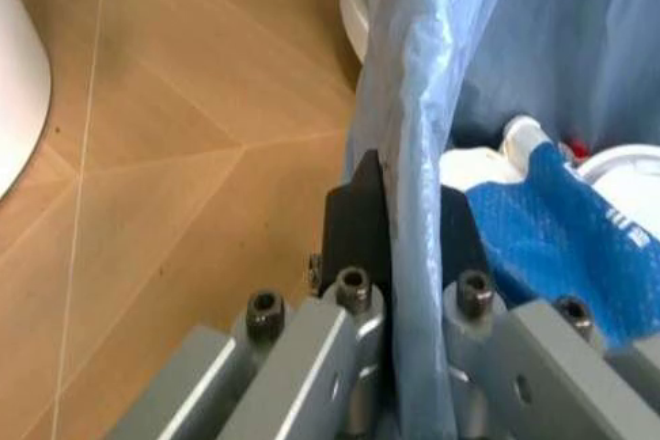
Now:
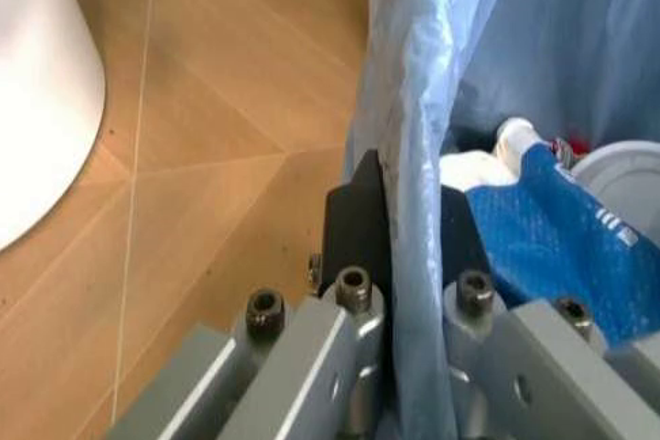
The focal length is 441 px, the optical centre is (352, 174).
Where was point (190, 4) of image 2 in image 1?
out of view
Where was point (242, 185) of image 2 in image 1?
[197, 181]
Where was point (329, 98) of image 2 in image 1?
[289, 91]
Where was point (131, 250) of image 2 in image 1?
[76, 252]
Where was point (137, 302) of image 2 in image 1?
[83, 306]
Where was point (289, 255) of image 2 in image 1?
[247, 252]
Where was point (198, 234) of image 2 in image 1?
[150, 233]
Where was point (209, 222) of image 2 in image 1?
[162, 220]
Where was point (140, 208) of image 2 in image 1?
[87, 208]
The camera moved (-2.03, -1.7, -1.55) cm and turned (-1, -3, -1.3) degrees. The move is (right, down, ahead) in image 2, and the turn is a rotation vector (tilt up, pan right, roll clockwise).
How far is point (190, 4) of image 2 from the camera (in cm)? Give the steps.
Same point in image 1: out of view, so can't triangulate
Depth ≈ 68.6 cm
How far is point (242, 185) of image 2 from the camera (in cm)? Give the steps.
Same point in image 1: (197, 181)
Lens distortion: small
Corrected for the turn = (197, 181) rotated by (1, 3, 1.3) degrees = (222, 170)
Shift in x = 222 − 242 = -20 px
Pixels from centre = 222 − 352 = -130 px
Depth = (focal length × move right − pixels from centre × move ahead) / shift = (441 × (-2.03) − (-130) × (-1.55)) / (-20) = (-895.23 − 201.5) / (-20) = -1096.73 / (-20) = 54.8 cm
